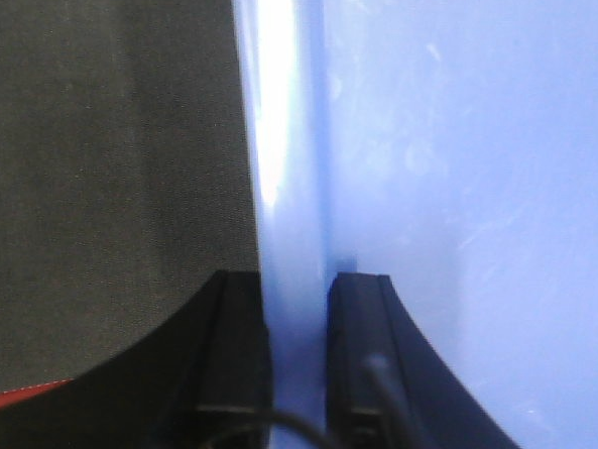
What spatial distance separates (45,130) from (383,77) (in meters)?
0.244

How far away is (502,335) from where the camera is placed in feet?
0.504

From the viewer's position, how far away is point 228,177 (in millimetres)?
294

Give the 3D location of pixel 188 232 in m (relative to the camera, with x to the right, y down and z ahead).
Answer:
(-0.067, 0.005, 0.302)

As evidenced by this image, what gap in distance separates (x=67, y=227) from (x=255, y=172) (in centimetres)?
24.0

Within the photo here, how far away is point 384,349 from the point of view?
8.4cm

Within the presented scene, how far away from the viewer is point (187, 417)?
0.229 feet

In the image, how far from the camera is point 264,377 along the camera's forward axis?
0.276 feet

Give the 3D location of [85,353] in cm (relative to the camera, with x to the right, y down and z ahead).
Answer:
(-13.7, 8.2, 32.2)

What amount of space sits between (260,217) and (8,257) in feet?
0.848

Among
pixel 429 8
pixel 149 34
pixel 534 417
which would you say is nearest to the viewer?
pixel 429 8

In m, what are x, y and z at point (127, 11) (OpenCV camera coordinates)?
(-0.100, -0.125, 0.287)

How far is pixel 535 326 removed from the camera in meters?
0.153

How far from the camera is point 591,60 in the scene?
13.4cm

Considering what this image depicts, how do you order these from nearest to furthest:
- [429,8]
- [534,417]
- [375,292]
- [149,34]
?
[375,292], [429,8], [534,417], [149,34]

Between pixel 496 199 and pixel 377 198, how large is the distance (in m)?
0.033

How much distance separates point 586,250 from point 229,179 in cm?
19.6

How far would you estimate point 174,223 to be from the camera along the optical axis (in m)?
0.303

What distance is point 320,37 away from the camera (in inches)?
5.24

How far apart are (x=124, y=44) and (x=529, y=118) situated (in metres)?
0.243

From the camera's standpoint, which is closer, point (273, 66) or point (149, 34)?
point (273, 66)

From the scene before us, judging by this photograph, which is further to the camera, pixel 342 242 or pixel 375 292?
pixel 342 242

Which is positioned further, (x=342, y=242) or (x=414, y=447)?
(x=342, y=242)
